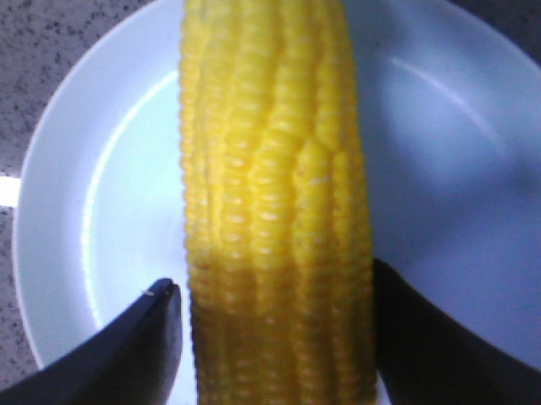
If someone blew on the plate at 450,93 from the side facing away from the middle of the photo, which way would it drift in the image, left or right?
left
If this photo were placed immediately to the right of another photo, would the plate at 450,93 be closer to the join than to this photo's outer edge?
no
